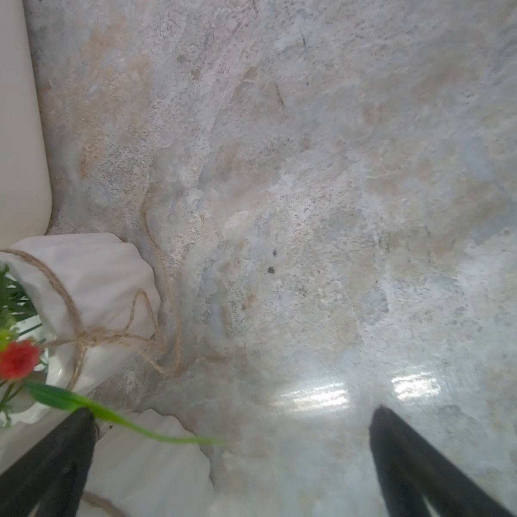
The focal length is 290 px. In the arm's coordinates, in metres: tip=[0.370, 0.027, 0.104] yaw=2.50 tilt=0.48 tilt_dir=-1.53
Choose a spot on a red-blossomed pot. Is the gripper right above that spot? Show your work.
Red-blossomed pot: pixel (101, 268)
Spot straight below the gripper: (287, 326)
Offset right in the picture ≈ -0.106 m
Offset up in the picture ≈ 0.036 m
Picture right, in the arm's axes = (cos(yaw), sin(yaw)) = (cos(2.50), sin(2.50)) = (-0.801, 0.598)
Picture up, in the arm's axes = (-sin(yaw), cos(yaw)) = (-0.598, -0.801)
Move = offset right × picture right + offset up × picture up = -0.106 × (-0.801, 0.598) + 0.036 × (-0.598, -0.801) = (0.063, -0.092) m
New position = tip + move = (0.370, 0.027) + (0.063, -0.092) = (0.433, -0.065) m
Length of the move = √(0.063² + (-0.092)²) = 0.112 m
Lined up (within 0.02 m)? 0.112 ≥ 0.02, so no
